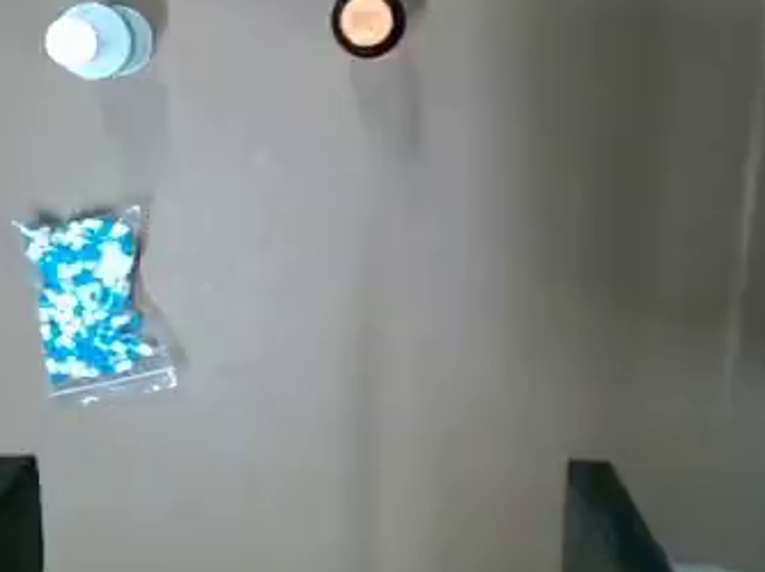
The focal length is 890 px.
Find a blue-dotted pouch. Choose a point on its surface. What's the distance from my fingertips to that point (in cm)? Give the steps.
Where the fingertips would meet: pixel (308, 474), depth ≈ 15.6 cm
Blue-dotted pouch: pixel (104, 345), depth ≈ 63.0 cm
Forward = object depth - fingertip depth = 63.0 - 15.6 = 47.4 cm
Right of the fingertips ≈ -16.9 cm
Down from the fingertips ≈ 6.3 cm
Distance = √(forward² + right² + down²) = √(47.4² + (-16.9)² + 6.3²) = 50.7 cm
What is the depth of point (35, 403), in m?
0.649
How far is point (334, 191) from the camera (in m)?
0.616
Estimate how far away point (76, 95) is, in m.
0.610
